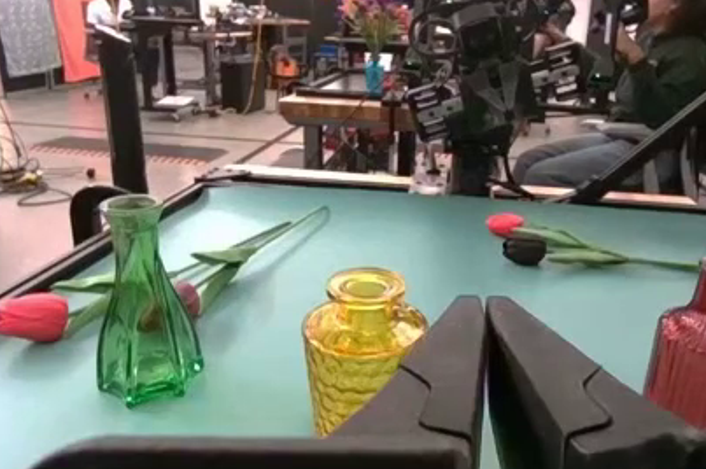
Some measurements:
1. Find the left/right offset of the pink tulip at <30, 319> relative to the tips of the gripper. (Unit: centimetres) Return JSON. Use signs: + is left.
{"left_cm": 30.8}
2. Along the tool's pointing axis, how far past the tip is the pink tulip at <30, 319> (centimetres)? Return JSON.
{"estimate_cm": 26.5}
